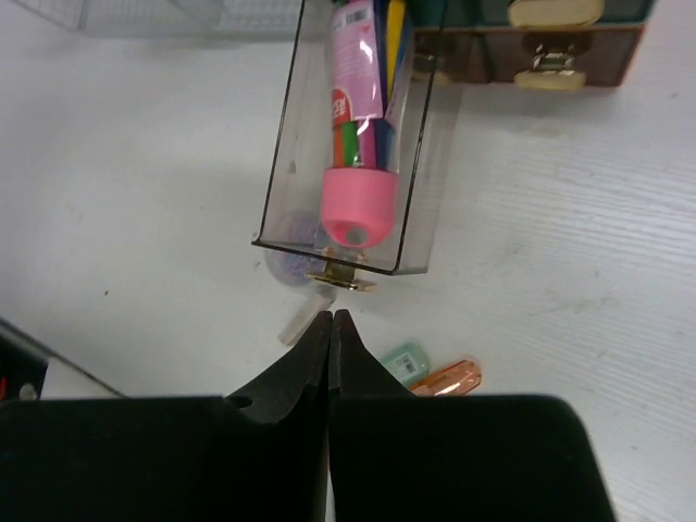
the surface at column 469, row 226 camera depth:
31 centimeters
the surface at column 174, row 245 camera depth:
43 centimeters
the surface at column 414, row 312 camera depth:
33 centimeters
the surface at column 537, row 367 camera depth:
29 centimeters
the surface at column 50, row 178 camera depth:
52 centimeters
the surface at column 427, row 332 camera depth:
32 centimeters
